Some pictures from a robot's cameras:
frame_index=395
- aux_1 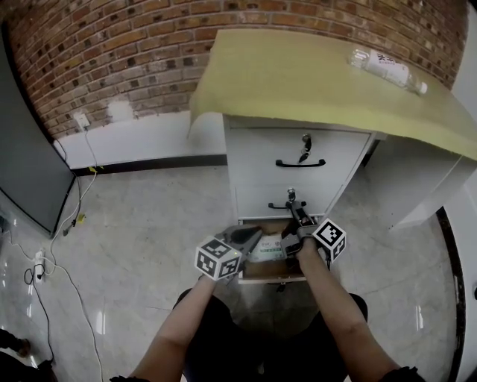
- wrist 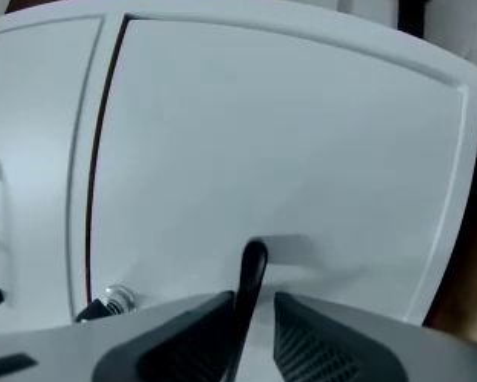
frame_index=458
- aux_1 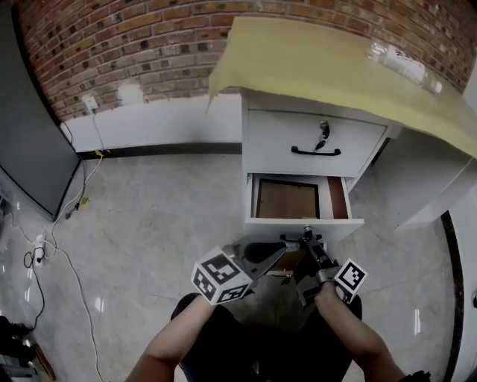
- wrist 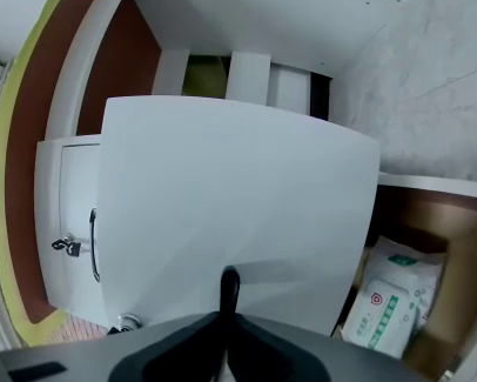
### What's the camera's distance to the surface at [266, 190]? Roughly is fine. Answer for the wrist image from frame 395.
4 inches.

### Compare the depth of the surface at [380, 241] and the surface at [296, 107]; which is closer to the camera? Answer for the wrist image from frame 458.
The surface at [380, 241].

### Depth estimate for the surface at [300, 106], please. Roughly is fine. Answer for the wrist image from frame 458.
29 inches.

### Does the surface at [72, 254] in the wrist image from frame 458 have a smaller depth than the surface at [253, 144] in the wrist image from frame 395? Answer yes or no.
No.

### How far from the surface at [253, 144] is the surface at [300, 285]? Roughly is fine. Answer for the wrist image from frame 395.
3 inches.

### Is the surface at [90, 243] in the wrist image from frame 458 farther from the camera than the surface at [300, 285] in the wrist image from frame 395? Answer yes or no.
Yes.

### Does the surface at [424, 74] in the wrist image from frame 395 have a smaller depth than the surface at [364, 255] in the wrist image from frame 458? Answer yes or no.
Yes.

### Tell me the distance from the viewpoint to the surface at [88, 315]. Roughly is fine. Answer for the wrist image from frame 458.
8 inches.

